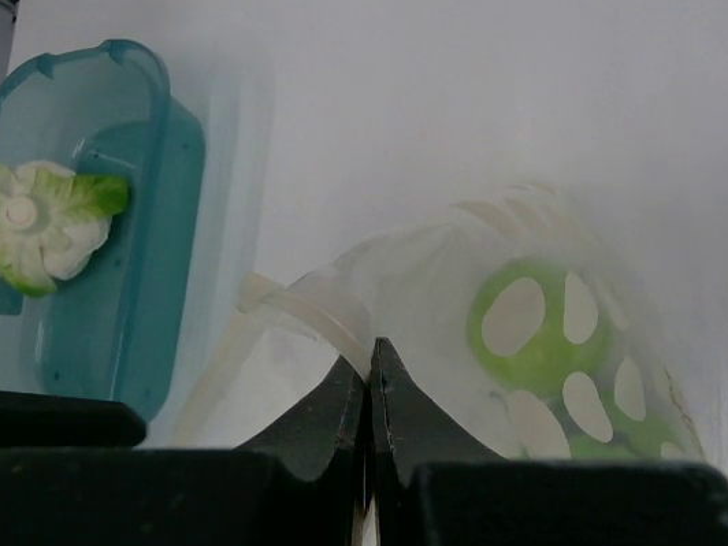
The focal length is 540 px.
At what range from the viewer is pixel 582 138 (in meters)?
0.35

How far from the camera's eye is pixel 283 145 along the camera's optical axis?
46.9cm

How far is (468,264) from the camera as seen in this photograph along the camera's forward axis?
14.80 inches

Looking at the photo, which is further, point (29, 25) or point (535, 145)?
point (29, 25)

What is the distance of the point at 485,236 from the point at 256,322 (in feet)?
0.65

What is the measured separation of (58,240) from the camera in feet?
1.62

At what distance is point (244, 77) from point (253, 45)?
32 millimetres

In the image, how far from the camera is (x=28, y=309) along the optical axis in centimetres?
56.0

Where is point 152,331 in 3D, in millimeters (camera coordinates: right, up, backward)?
(-172, -48, -442)

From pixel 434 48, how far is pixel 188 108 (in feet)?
0.83

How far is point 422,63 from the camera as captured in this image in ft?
1.38

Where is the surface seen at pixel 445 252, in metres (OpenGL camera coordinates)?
(0.059, 0.015, -0.384)

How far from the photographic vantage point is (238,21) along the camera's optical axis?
1.710ft

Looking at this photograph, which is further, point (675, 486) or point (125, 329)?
point (125, 329)

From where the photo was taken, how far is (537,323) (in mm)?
347

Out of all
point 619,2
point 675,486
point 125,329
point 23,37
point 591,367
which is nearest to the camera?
point 675,486

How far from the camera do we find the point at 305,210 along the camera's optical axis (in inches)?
17.57

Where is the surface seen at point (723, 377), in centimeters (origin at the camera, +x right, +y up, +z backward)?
(20.5, -5.9, -29.5)

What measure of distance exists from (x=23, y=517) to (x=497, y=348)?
0.34 metres

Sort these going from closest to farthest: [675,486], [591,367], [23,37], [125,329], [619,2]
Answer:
1. [675,486]
2. [591,367]
3. [619,2]
4. [125,329]
5. [23,37]

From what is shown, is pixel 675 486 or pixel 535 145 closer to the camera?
pixel 675 486

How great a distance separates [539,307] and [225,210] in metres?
0.29

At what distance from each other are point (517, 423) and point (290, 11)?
40.6 centimetres
